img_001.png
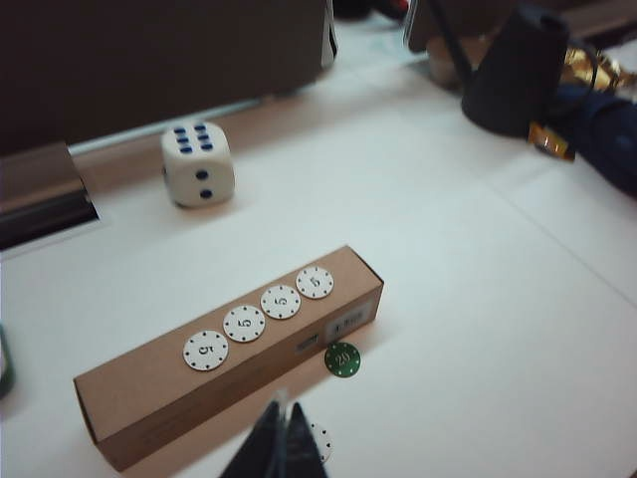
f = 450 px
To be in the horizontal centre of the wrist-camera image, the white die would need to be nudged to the right.
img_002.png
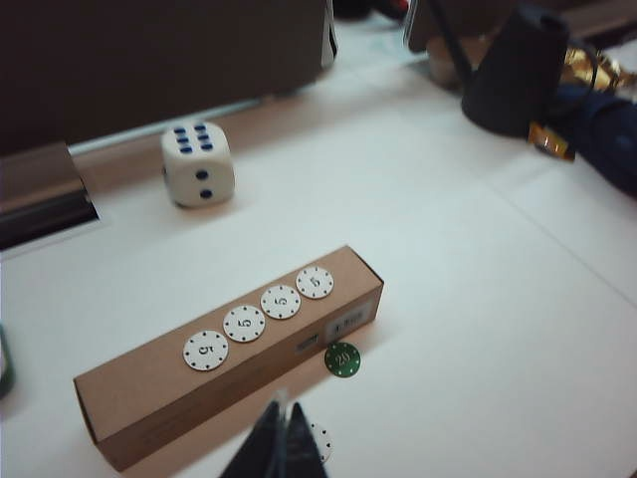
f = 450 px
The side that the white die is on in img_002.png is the left.
